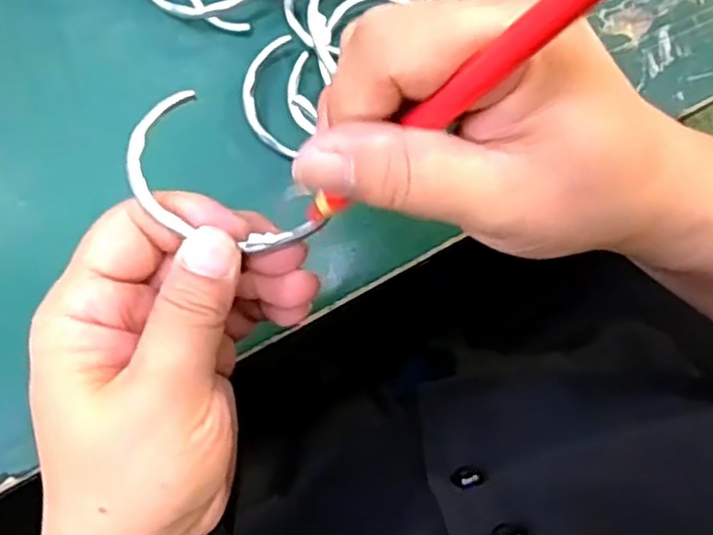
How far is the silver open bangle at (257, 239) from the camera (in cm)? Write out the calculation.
Edges: (146, 113), (284, 249)
Real size ≈ 6.0 cm
Apparent size = √((284 − 146)² + (249 − 113)²) = 194 px
Focal length ≈ 700 px
Distance from the camera = focal length × real size / apparent size = 700 × 6.0 / 194 = 21.6 cm
